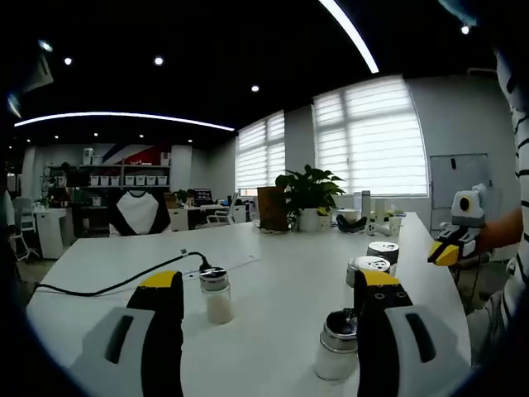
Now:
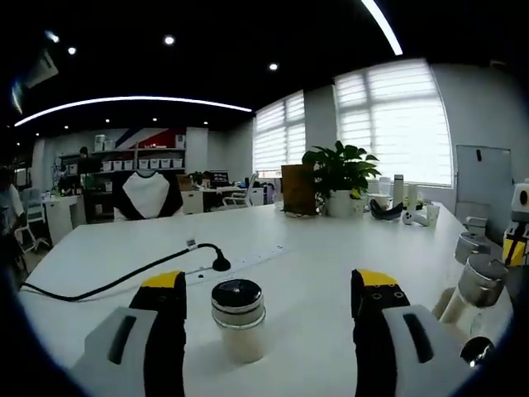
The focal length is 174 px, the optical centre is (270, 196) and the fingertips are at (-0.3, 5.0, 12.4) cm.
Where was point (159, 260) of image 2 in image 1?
[155, 266]
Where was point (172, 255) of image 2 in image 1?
[167, 262]
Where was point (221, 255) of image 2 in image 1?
[206, 261]
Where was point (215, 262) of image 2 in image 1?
[201, 266]
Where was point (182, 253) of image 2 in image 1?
[176, 259]
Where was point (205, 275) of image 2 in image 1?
[194, 275]
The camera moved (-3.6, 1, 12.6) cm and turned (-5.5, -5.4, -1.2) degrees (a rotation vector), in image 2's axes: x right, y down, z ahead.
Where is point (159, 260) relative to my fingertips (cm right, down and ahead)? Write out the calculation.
Same point in image 1: (155, 266)
Lens distortion: too large to triangulate
Estimated depth ≈ 23.8 cm
Right of the camera ≈ -18.9 cm
Down from the camera ≈ 11.0 cm
From the fingertips = (right, down, depth) − fingertips = (-18.9, 11.0, 23.8) − (-0.3, 5.0, 12.4) = (-18.6, 6.0, 11.4) cm
Between the fingers? no
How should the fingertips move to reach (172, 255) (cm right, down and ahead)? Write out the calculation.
Same point in image 1: (167, 262)
Lens distortion: too large to triangulate
Estimated depth ≈ 25.4 cm
Right of the camera ≈ -16.9 cm
Down from the camera ≈ 10.2 cm
From the fingertips = (right, down, depth) − fingertips = (-16.9, 10.2, 25.4) − (-0.3, 5.0, 12.4) = (-16.6, 5.2, 13.0) cm
Between the fingers? no
